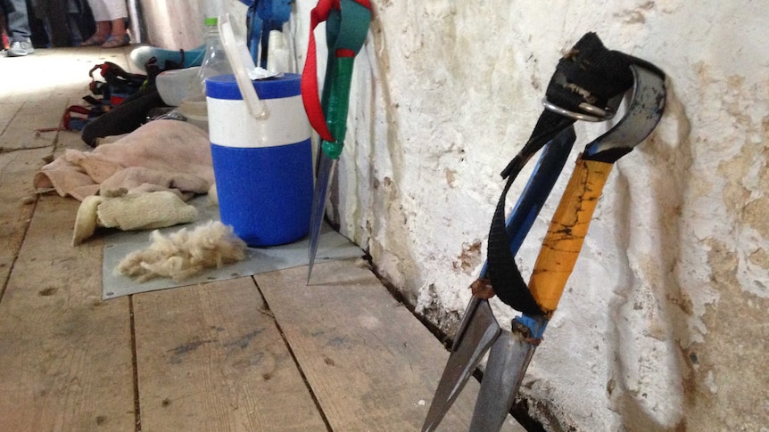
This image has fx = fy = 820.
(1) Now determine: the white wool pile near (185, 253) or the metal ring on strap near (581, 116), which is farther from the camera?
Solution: The white wool pile, I'd say.
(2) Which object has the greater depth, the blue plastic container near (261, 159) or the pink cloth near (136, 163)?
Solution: the pink cloth
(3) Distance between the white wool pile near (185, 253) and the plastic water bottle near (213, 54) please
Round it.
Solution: Looks like 0.7 m.
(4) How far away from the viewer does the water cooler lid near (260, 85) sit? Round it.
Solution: 1.3 m from the camera.
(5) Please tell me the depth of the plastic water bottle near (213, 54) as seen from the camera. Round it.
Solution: It's roughly 1.9 m from the lens.
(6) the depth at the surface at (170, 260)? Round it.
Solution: Roughly 1.2 m.
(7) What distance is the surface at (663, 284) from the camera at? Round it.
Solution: It's roughly 0.8 m from the lens.
